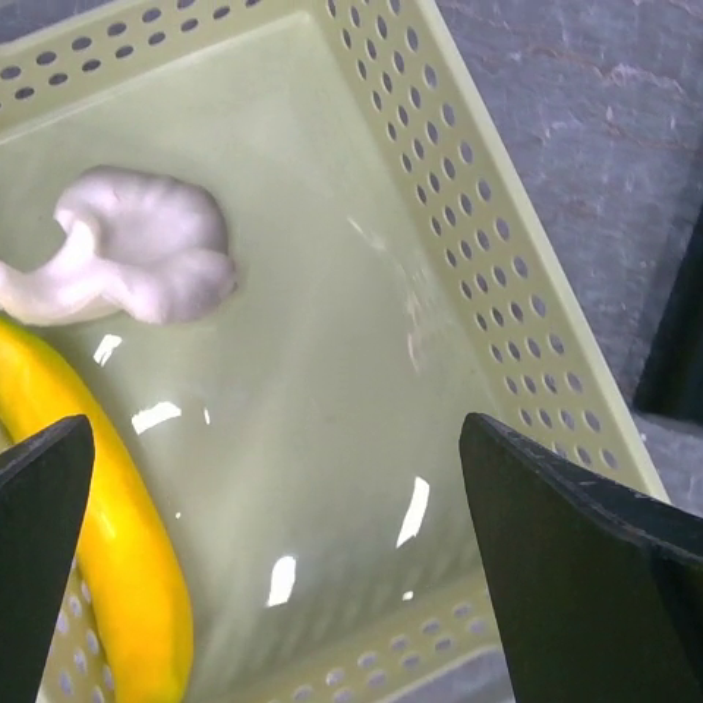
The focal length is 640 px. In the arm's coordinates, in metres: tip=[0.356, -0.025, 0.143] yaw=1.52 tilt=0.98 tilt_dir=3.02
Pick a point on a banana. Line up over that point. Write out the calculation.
Banana: at (40, 394)
Going straight down, the gripper lands at: (253, 423)
Offset right in the picture ≈ -0.079 m
Offset up in the picture ≈ 0.012 m
Picture right, in the arm's axes = (cos(yaw), sin(yaw)) = (cos(1.52), sin(1.52)) = (0.051, 0.999)
Picture up, in the arm's axes = (-sin(yaw), cos(yaw)) = (-0.999, 0.051)
Move = offset right * picture right + offset up * picture up = -0.079 * (0.051, 0.999) + 0.012 * (-0.999, 0.051) = (-0.016, -0.078) m
Goal = tip + move = (0.356, -0.025) + (-0.016, -0.078) = (0.340, -0.103) m
Distance to move = sqrt((-0.016)^2 + (-0.078)^2) = 0.080 m
Lined up before the move (within 0.02 m)? 0.080 >= 0.02, so no
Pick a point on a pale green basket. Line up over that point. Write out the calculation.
Pale green basket: at (402, 322)
Going straight down, the gripper lands at: (253, 423)
Offset right in the picture ≈ 0.067 m
Offset up in the picture ≈ 0.044 m
Picture right, in the arm's axes = (cos(yaw), sin(yaw)) = (cos(1.52), sin(1.52)) = (0.051, 0.999)
Picture up, in the arm's axes = (-sin(yaw), cos(yaw)) = (-0.999, 0.051)
Move = offset right * picture right + offset up * picture up = 0.067 * (0.051, 0.999) + 0.044 * (-0.999, 0.051) = (-0.041, 0.069) m
Goal = tip + move = (0.356, -0.025) + (-0.041, 0.069) = (0.315, 0.044) m
Distance to move = sqrt((-0.041)^2 + 0.069^2) = 0.080 m
Lined up before the move (within 0.02 m)? 0.080 >= 0.02, so no
